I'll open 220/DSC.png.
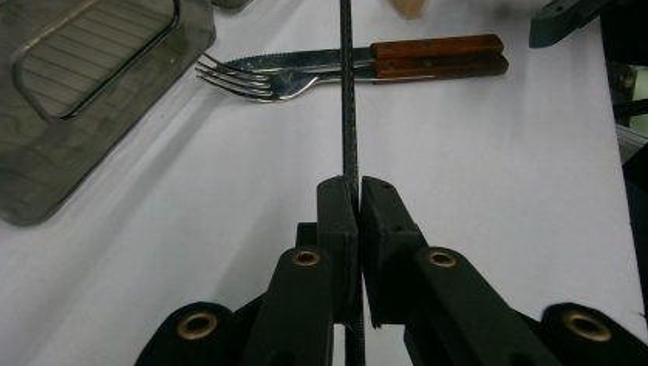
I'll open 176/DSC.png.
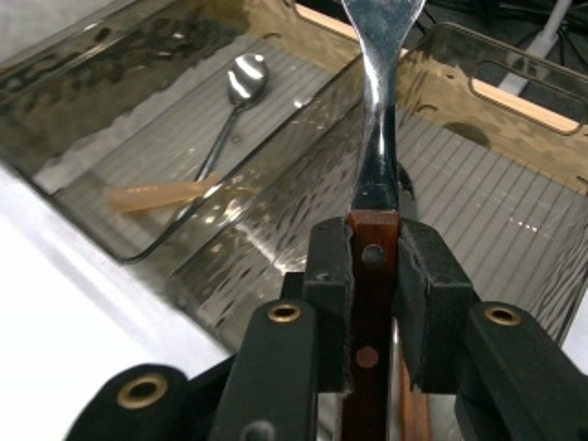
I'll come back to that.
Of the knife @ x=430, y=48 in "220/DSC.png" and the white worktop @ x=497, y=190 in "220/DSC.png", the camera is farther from the knife.
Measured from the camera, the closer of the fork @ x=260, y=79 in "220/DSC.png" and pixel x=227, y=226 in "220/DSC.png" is pixel x=227, y=226 in "220/DSC.png".
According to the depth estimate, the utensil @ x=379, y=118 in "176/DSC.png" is 3.2in from the camera.
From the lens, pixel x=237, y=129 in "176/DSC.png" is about 13.2in away.
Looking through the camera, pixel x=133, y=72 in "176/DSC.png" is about 13.1in away.
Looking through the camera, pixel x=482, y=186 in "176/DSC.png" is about 11.2in away.
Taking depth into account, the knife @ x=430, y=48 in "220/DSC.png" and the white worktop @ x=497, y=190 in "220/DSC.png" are 4.1in apart.
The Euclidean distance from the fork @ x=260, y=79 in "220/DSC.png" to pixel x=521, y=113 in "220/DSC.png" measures 6.6in.
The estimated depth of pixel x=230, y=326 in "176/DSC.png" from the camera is 9.9in.
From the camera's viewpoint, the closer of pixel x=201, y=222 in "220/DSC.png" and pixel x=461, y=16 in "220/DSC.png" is pixel x=201, y=222 in "220/DSC.png".
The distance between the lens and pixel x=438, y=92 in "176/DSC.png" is 12.4in.
